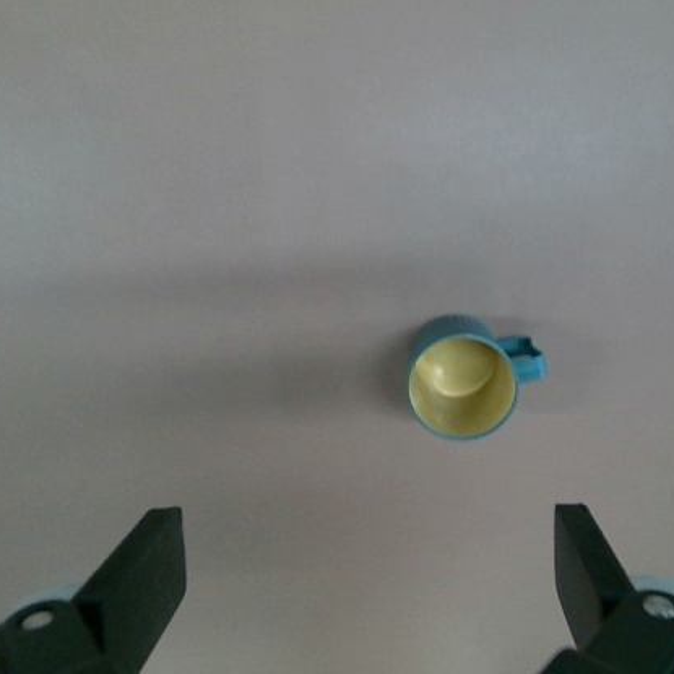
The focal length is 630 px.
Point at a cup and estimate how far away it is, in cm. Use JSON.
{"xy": [466, 374], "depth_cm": 55.0}
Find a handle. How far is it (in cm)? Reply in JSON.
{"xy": [531, 366], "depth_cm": 47.4}
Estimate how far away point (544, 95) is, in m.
0.526
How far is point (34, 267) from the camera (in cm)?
55.1
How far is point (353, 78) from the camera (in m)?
0.526
